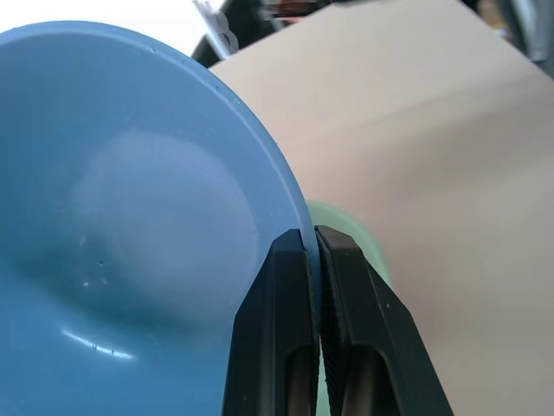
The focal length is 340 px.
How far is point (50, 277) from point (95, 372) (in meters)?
0.045

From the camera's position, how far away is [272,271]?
2.83 inches

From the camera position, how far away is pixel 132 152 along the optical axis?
0.405ft

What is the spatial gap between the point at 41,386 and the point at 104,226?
71 millimetres

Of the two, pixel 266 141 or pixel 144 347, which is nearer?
pixel 266 141

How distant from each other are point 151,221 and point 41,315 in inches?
2.71

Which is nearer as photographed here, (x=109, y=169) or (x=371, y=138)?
(x=109, y=169)

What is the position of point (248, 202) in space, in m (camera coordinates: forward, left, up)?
(0.116, 0.010, 0.002)

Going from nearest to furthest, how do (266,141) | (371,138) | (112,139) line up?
1. (266,141)
2. (112,139)
3. (371,138)

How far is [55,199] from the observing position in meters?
0.134

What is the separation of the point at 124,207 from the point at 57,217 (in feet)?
0.097

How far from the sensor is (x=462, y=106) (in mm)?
295

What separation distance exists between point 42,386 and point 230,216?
0.355ft

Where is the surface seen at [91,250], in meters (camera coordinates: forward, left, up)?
(0.143, 0.078, -0.017)

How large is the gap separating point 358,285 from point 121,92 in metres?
0.089

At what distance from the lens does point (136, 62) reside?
3.46 inches

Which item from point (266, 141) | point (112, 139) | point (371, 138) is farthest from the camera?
point (371, 138)

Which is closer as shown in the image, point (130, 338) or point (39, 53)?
point (39, 53)

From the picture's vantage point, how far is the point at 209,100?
0.290 ft

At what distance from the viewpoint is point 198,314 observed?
5.41 inches

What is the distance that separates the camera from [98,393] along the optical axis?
14.1 centimetres

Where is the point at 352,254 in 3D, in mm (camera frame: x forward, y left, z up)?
(75, -16, -10)

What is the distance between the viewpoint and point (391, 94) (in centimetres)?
34.5
